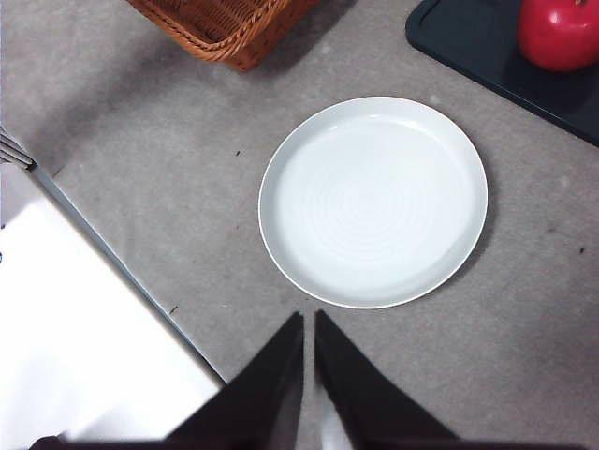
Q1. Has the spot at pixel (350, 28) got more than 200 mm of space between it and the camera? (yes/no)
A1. yes

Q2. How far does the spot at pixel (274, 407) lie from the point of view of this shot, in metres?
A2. about 0.075 m

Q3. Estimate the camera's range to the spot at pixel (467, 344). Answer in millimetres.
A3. about 307 mm

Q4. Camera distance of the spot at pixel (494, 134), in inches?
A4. about 13.9 in

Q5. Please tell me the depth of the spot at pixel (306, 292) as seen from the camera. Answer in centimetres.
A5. about 33.3 cm

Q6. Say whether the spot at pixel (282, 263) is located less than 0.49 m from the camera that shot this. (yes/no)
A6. yes

